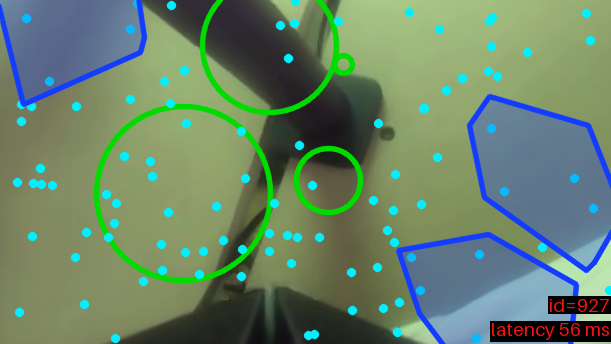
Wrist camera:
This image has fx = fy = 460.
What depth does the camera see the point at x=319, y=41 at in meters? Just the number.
0.238
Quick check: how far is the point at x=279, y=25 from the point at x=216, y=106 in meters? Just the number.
0.119
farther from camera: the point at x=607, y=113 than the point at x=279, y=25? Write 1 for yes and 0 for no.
1
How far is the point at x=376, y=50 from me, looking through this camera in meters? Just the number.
0.224
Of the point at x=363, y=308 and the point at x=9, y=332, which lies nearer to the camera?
point at x=363, y=308
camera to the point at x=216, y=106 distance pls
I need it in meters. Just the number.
0.253
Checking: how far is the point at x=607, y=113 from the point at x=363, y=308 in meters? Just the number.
0.145
